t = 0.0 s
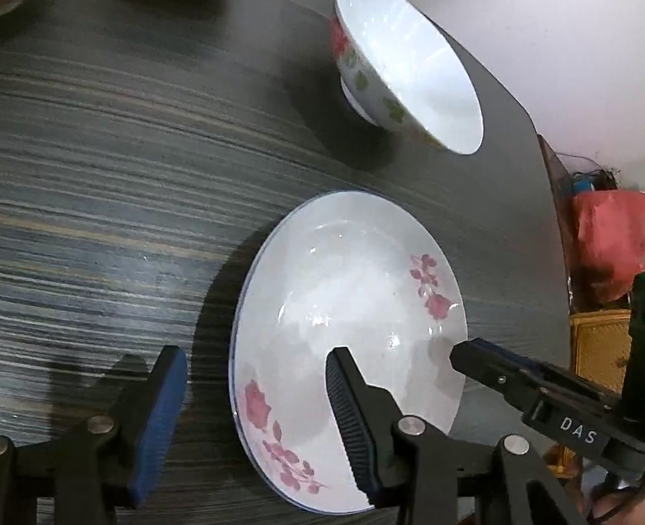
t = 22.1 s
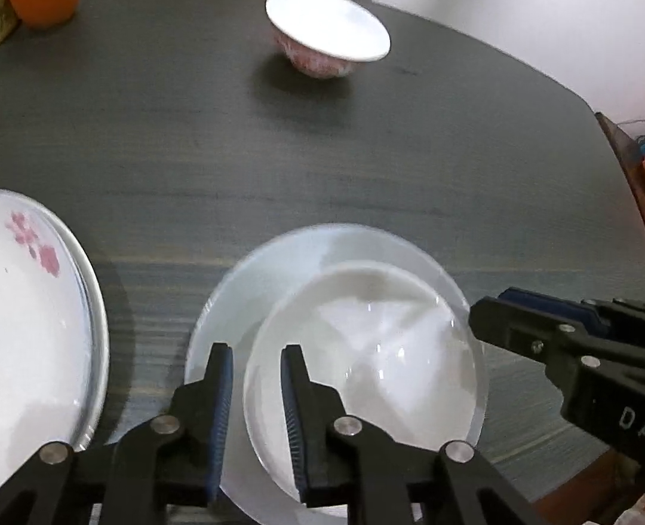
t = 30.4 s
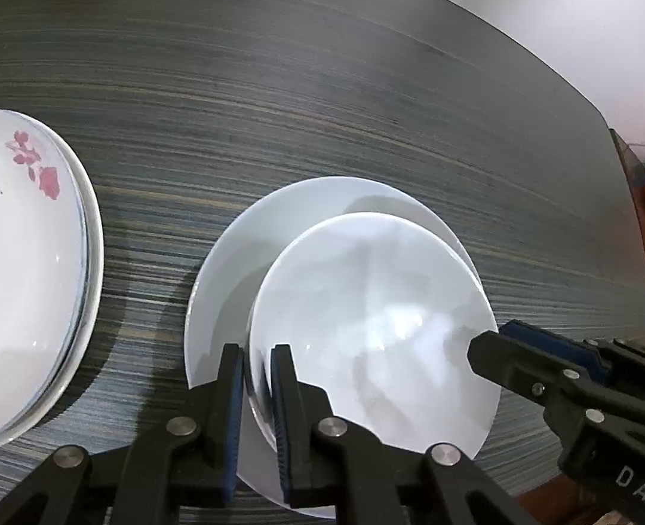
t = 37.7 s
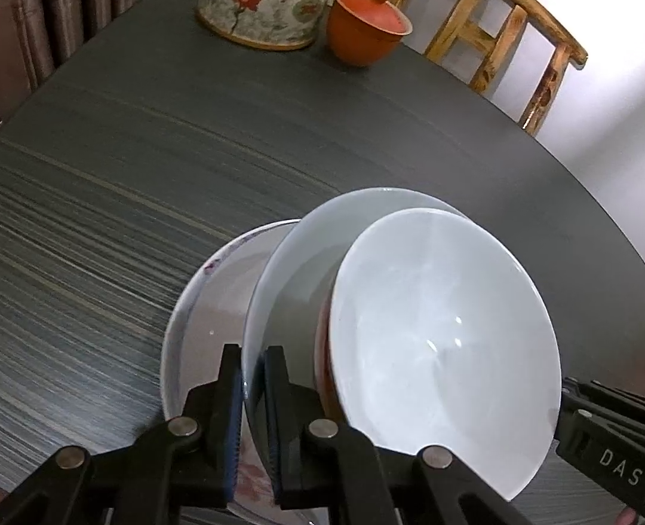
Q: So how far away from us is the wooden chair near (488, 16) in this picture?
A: 52.3 cm
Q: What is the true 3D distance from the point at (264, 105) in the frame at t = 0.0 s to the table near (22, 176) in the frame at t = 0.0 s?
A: 14.5 cm
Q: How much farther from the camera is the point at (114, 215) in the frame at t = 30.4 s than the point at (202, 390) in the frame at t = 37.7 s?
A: 8.3 cm
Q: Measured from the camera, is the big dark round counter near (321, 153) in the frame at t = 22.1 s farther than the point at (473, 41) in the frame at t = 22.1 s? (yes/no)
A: No
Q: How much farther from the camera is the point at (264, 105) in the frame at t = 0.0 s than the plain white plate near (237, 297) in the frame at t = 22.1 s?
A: 6.8 cm
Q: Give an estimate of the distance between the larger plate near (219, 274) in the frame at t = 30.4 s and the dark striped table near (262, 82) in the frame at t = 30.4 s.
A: 16.9 cm
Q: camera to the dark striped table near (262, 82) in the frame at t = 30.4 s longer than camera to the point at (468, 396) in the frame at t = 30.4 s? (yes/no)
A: Yes
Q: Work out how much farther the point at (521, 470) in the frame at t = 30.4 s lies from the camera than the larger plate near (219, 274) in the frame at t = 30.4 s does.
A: 12.0 cm
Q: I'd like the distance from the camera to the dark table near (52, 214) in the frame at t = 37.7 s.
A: 18.9 cm
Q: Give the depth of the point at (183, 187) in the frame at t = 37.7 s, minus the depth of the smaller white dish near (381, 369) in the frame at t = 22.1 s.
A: 8.3 cm
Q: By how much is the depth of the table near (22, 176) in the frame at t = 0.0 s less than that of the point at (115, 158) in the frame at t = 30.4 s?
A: 6.5 cm
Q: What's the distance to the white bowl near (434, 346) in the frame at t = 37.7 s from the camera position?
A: 15.1 cm
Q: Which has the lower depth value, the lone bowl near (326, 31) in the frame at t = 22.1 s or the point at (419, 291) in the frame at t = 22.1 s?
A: The point at (419, 291) in the frame at t = 22.1 s
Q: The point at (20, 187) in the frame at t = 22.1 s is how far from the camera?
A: 18.4 cm
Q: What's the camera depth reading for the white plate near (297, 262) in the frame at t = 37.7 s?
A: 12.9 cm
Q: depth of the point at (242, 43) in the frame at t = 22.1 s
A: 29.8 cm
